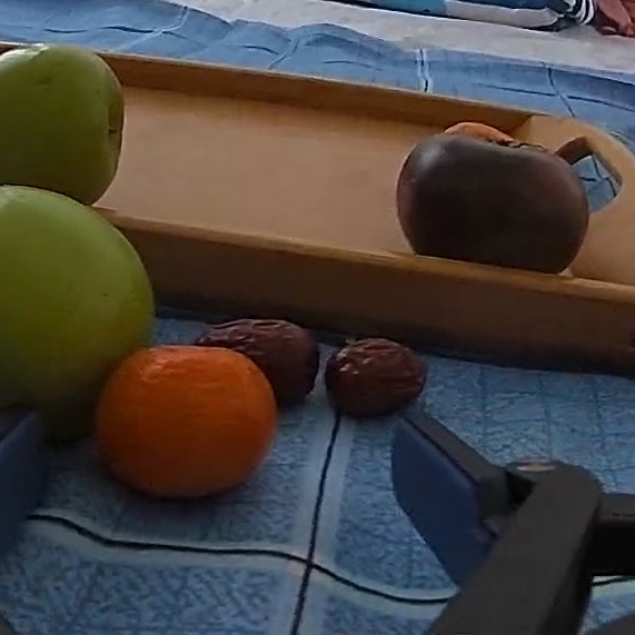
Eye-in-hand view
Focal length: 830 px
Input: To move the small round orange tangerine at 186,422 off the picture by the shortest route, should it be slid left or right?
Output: left
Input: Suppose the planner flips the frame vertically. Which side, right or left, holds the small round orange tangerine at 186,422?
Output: left
